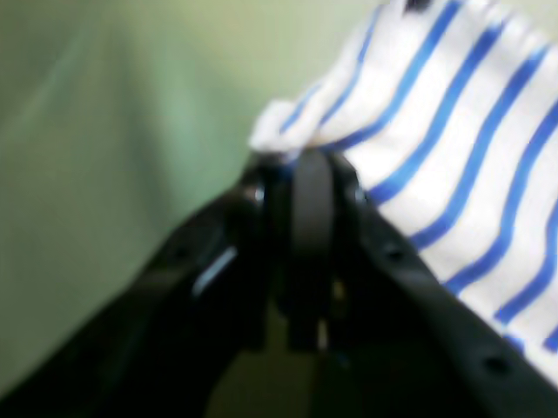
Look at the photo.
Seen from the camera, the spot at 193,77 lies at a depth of 30 cm.
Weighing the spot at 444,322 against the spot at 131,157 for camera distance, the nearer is the spot at 444,322.
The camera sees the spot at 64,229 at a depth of 24 cm.
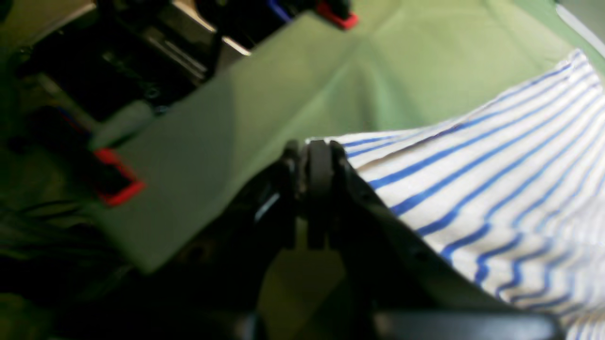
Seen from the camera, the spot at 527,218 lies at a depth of 26 cm.
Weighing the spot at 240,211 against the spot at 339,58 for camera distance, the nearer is the spot at 240,211.
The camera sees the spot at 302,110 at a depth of 29 cm.
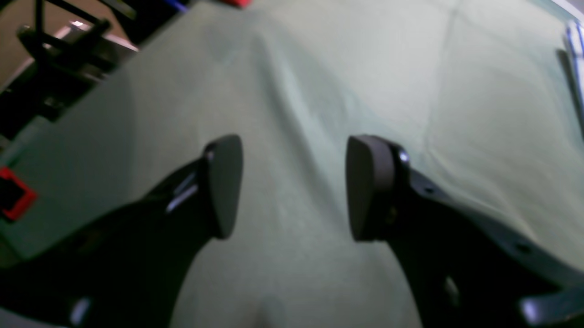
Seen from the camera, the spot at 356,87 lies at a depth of 29 cm.
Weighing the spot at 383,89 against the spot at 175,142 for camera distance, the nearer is the spot at 175,142.
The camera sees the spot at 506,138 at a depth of 26 cm.
